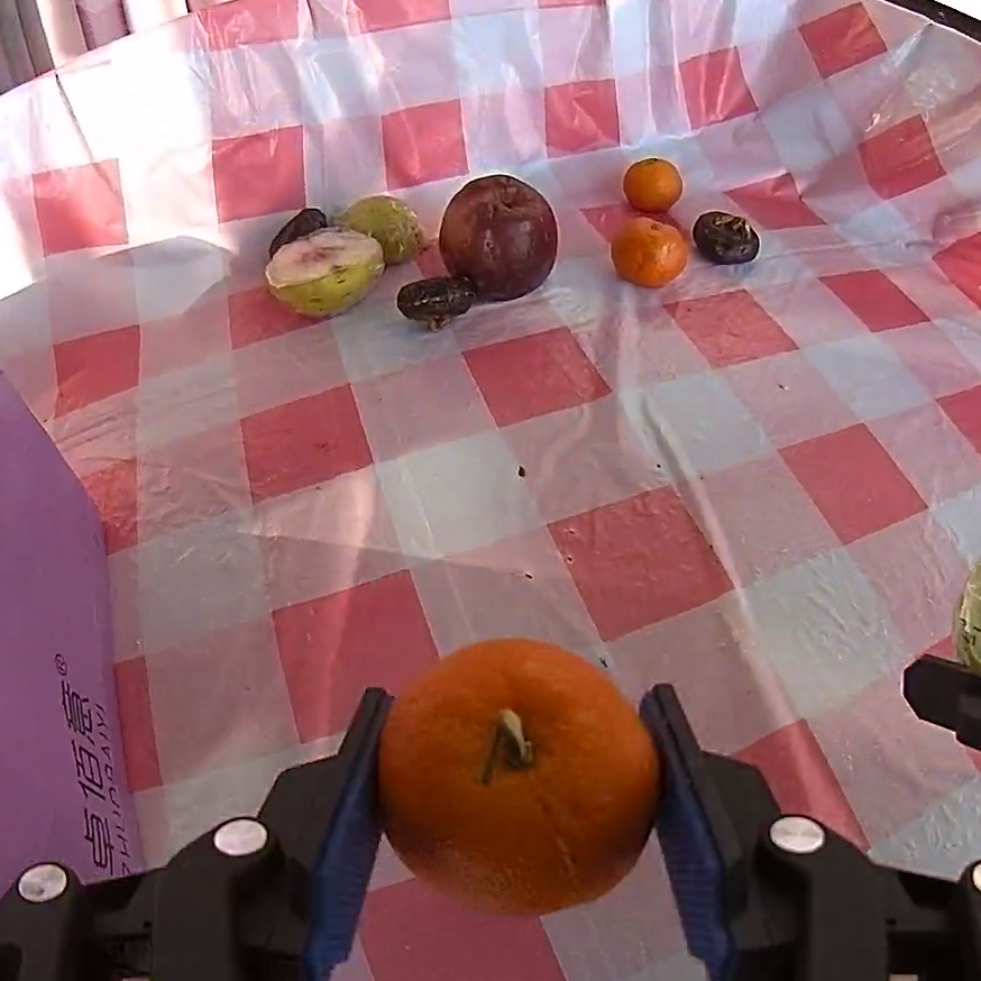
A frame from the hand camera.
Which direction, left or right as seen by the camera, moves the dark wrinkled fruit at (722, 236) horizontally farther from the dark red apple?

right

Starting at the dark wrinkled fruit at (722, 236) in the picture, which direction, right or left, leads horizontally to the dark red apple?

left

If fog creeps into the image from the top edge, which of the round orange citrus fruit at (515, 772) or the dark wrinkled fruit at (722, 236) is swallowed first?

the dark wrinkled fruit

